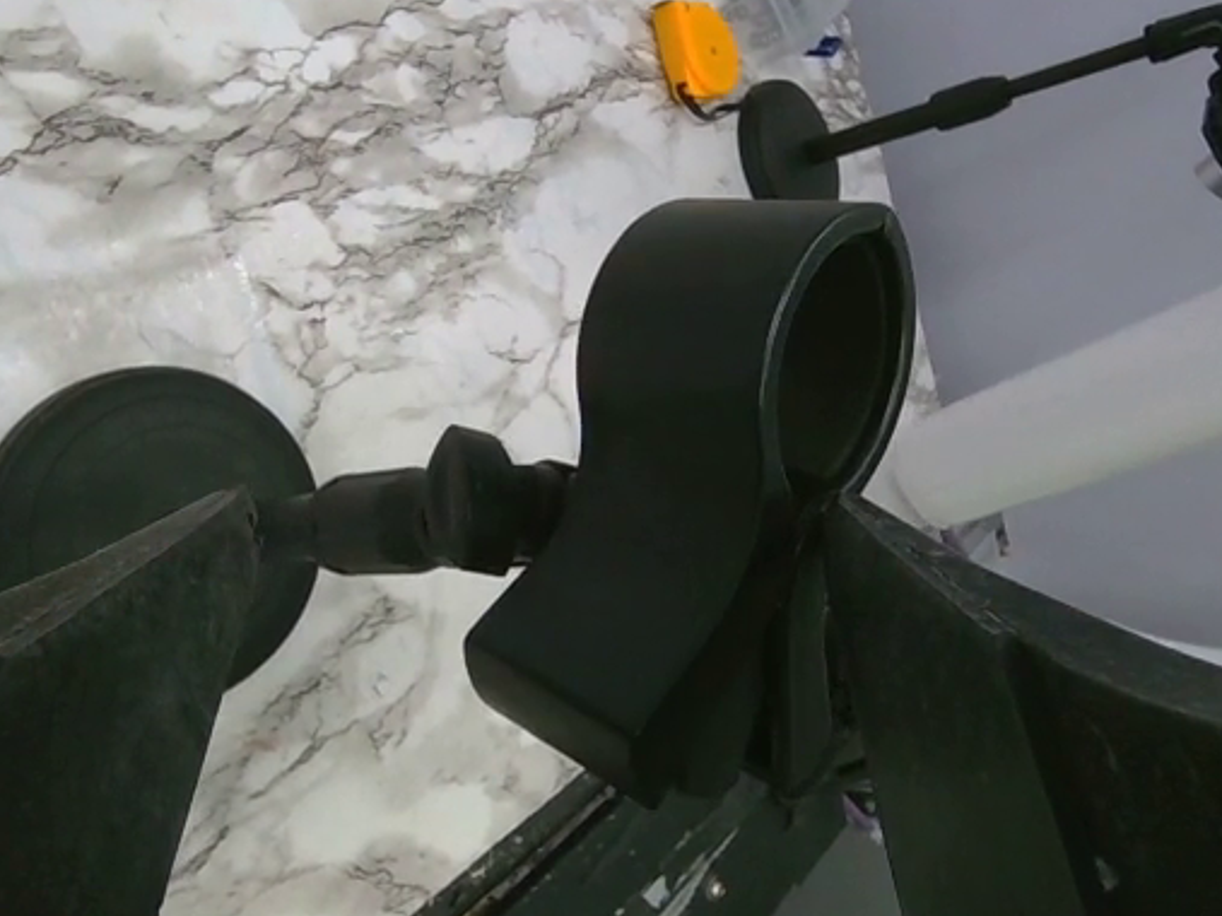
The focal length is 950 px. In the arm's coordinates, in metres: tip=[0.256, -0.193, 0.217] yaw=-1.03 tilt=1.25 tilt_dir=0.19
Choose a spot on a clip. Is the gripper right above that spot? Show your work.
Clip: at (726, 437)
Where the gripper would land: (448, 527)
Offset right in the image ≈ 0.011 m
Offset up in the image ≈ 0.011 m
Image right, in the arm's axes = (cos(yaw), sin(yaw)) = (cos(-1.03), sin(-1.03)) = (0.515, -0.857)
Image up, in the arm's axes = (-sin(yaw), cos(yaw)) = (0.857, 0.515)
Move = offset right × image right + offset up × image up = 0.011 × (0.515, -0.857) + 0.011 × (0.857, 0.515) = (0.015, -0.004) m
Target = tip + move = (0.256, -0.193) + (0.015, -0.004) = (0.271, -0.197) m
Length of the move = √(0.015² + (-0.004)²) = 0.016 m
Lined up (within 0.02 m)? 0.016 < 0.02, so yes
